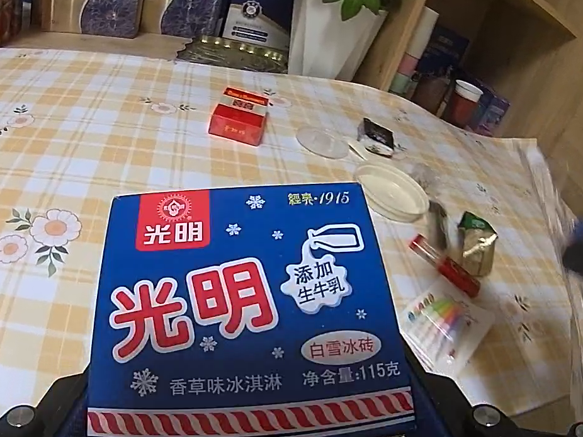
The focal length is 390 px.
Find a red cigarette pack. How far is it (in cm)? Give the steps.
Position in the image: (242, 112)
Opposite edges: (214, 108), (265, 122)
Size in pixels = √((265 − 214)² + (122 − 108)²) = 53 px
Real size ≈ 5.9 cm
Distance = focal length × real size / size in pixels = 390 × 5.9 / 53 = 43.4 cm
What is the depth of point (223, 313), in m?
0.10
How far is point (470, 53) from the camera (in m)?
0.91
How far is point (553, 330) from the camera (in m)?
0.32
